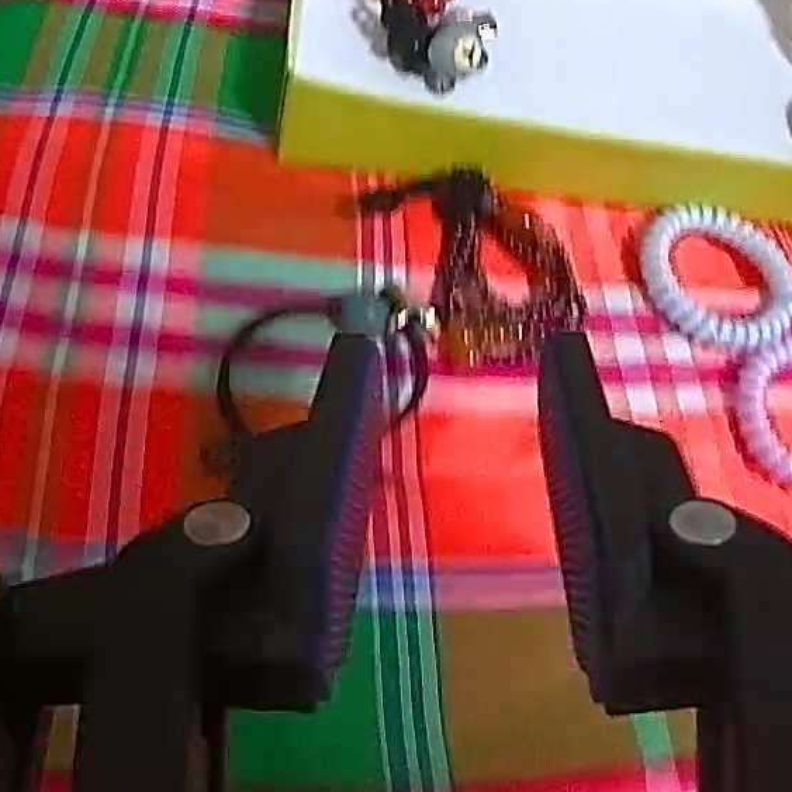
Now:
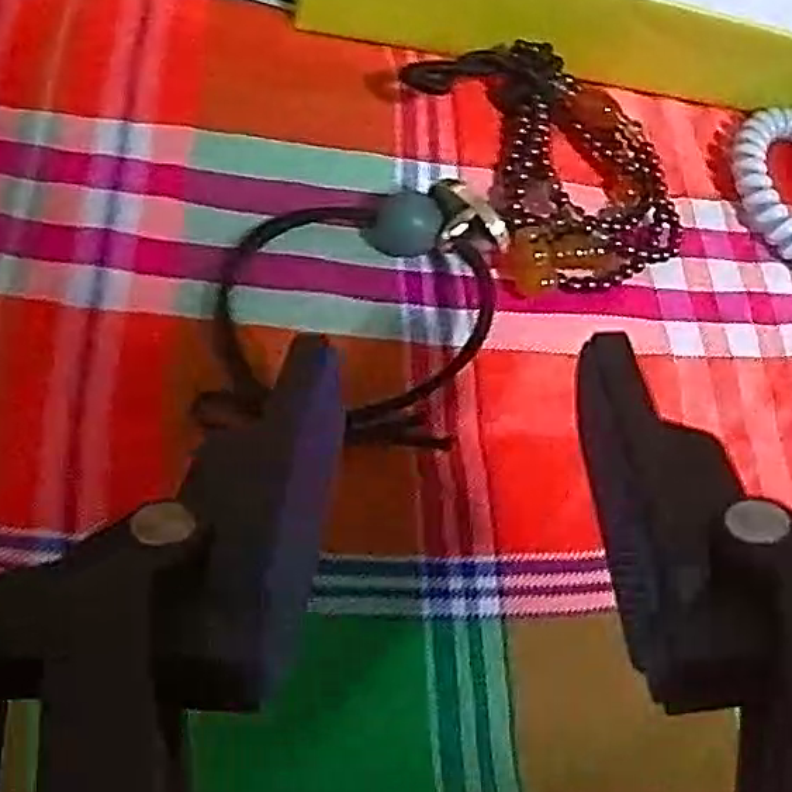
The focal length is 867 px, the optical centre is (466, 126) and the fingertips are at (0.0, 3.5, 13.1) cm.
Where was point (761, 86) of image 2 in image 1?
[670, 188]
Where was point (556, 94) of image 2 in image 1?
[485, 211]
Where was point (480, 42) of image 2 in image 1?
[425, 168]
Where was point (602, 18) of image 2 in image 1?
[530, 143]
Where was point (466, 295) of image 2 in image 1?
[408, 370]
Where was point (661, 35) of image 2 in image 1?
[581, 153]
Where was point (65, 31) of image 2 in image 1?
[97, 167]
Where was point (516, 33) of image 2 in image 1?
[456, 159]
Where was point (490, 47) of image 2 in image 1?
[432, 172]
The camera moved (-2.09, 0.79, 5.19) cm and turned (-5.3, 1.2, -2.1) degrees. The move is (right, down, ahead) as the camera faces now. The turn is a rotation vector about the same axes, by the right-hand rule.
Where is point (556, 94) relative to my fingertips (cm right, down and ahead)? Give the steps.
Match in image 1: (485, 211)
Lens distortion: small
Without the rotation = (485, 211) rotated by (5.3, -1.2, 2.1) degrees = (465, 131)
Disparity in x = 465 - 556 = -91 px
Pixels from centre = 465 - 466 = -1 px
Depth = (focal length * move right - pixels from centre * move ahead) / disparity = (867 * (-2.09) - (-1) * 5.19) / (-91) = (-1812.03 - (-5.19)) / (-91) = -1806.84 / (-91) = 19.9 cm
Right of the camera = (x - centre x) * depth / focal length = (556 - 466) * 19.9 / 867 = 2.1 cm
Down from the camera = (y - centre y) * depth / focal length = (94 - 126) * 19.9 / 867 = -0.7 cm
From the fingertips = (right, down, depth) - fingertips = (2.1, -0.7, 19.9) - (0.0, 3.5, 13.1) = (2.1, -4.2, 6.8) cm
Between the fingers? no
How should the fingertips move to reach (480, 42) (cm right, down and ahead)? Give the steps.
Match in image 1: (425, 168)
Lens distortion: small
Without the rotation = (425, 168) rotated by (5.3, -1.2, 2.1) degrees = (407, 86)
Disparity in x = 407 - 480 = -73 px
Pixels from centre = 407 - 466 = -59 px
Depth = (focal length * move right - pixels from centre * move ahead) / disparity = (867 * (-2.09) - (-59) * 5.19) / (-73) = (-1812.03 - (-306.21)) / (-73) = -1505.82 / (-73) = 20.6 cm
Right of the camera = (x - centre x) * depth / focal length = (480 - 466) * 20.6 / 867 = 0.3 cm
Down from the camera = (y - centre y) * depth / focal length = (42 - 126) * 20.6 / 867 = -2.0 cm
From the fingertips = (right, down, depth) - fingertips = (0.3, -2.0, 20.6) - (0.0, 3.5, 13.1) = (0.3, -5.5, 7.5) cm
Between the fingers? no
